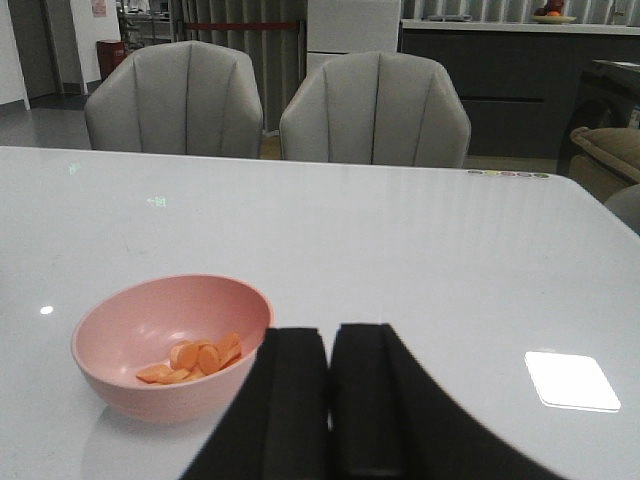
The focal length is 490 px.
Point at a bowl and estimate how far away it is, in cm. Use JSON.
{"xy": [130, 332], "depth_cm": 38.8}
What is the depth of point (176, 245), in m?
0.589
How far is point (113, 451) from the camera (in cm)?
31.8
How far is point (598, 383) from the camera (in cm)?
38.9
